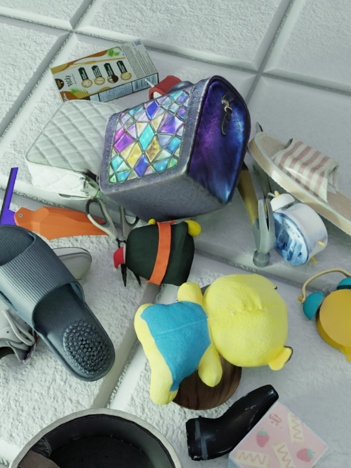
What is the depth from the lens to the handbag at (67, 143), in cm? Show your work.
Edges: (83, 99), (56, 193)
Real size parallel to the image plane ≈ 16.6 cm
Size in the image = √((83 - 56)² + (193 - 99)²) = 98 px
Focal length ≈ 600 px
Distance from the camera = focal length · real size / size in the image = 600 · 16.6 / 98 = 101.6 cm
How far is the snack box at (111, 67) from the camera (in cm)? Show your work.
Edges: (58, 91), (152, 60)
Real size parallel to the image plane ≈ 18.8 cm
Size in the image = √((152 - 58)² + (91 - 60)²) = 99 px
Distance from the camera = focal length · real size / size in the image = 600 · 18.8 / 99 = 113.9 cm
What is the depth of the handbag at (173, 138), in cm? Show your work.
Edges: (102, 148), (246, 147)
Real size parallel to the image plane ≈ 22.6 cm
Size in the image = √((246 - 102)² + (148 - 147)²) = 144 px
Distance from the camera = focal length · real size / size in the image = 600 · 22.6 / 144 = 94.2 cm
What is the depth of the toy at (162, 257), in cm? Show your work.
Edges: (113, 253), (194, 253)
Real size parallel to the image plane ≈ 12.1 cm
Size in the image = 194 - 113 = 81 px
Distance from the camera = focal length · real size / size in the image = 600 · 12.1 / 81 = 89.6 cm
